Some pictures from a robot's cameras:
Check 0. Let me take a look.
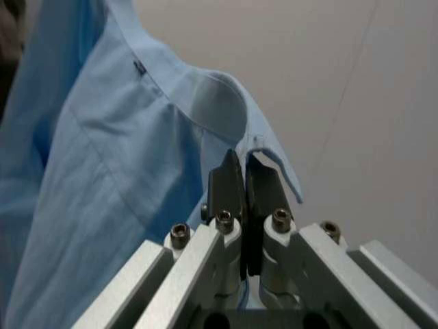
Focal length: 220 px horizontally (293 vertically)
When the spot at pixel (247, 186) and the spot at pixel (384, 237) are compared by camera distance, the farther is the spot at pixel (384, 237).
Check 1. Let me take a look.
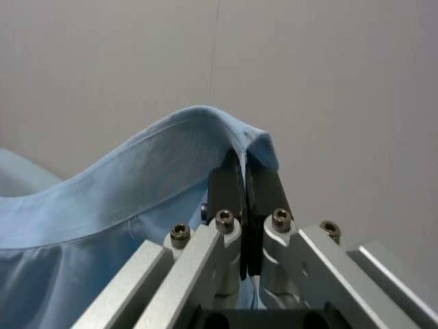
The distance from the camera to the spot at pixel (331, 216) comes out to 20 inches.
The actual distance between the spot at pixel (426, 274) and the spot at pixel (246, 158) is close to 21 inches.
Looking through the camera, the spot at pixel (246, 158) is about 5 inches away.
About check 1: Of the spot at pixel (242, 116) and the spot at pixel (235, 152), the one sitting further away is the spot at pixel (242, 116).
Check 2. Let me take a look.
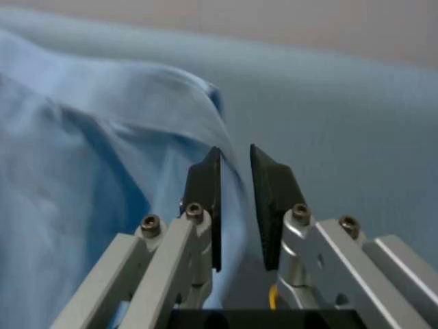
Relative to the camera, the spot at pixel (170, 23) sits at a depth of 25 inches.
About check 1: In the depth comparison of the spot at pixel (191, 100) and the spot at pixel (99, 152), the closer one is the spot at pixel (191, 100).
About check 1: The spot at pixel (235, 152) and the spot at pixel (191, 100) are 19 inches apart.
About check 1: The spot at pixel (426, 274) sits 17 inches from the camera.
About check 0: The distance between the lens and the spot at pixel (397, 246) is 18 inches.
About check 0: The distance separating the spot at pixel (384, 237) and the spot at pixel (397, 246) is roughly 1 inch.
